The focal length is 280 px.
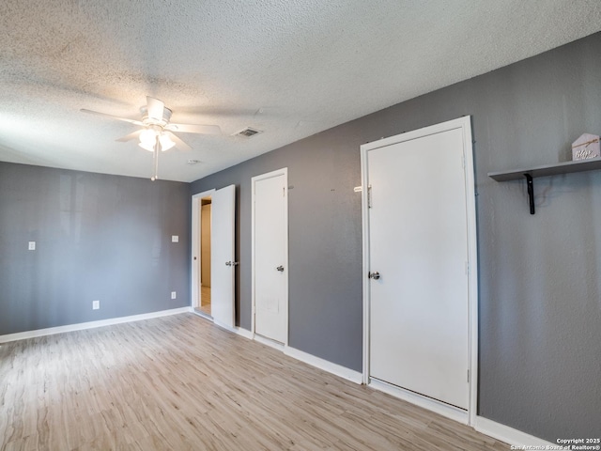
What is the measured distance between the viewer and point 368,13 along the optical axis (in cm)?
143

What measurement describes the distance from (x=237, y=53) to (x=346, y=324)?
2.42 meters

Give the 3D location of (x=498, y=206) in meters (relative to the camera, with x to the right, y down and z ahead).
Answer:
(1.36, -0.13, 1.90)

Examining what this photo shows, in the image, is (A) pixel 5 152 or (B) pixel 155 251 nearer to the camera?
(A) pixel 5 152

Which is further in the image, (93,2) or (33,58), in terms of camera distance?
(33,58)

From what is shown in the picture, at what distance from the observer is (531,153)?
179 cm

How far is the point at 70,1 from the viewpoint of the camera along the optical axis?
1322 millimetres

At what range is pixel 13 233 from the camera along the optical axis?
3.96 meters

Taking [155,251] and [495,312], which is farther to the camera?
[155,251]

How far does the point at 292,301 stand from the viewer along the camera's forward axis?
3277 mm

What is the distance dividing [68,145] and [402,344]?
4.22 meters

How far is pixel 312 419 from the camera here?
6.88 feet

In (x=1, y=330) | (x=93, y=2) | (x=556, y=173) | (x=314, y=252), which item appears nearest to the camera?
(x=93, y=2)

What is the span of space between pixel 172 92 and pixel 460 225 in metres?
2.42

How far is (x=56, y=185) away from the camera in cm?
428

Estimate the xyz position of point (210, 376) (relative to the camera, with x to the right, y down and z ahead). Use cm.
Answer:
(-90, 152, 278)

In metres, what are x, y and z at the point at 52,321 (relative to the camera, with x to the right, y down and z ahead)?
(-3.73, 1.45, 4.16)

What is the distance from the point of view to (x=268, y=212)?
3.65m

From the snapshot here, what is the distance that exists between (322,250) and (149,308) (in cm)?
375

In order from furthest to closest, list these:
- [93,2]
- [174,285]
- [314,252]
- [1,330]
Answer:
1. [174,285]
2. [1,330]
3. [314,252]
4. [93,2]

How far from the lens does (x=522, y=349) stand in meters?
1.77

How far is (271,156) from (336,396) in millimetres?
2789

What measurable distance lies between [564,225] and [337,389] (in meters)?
2.12
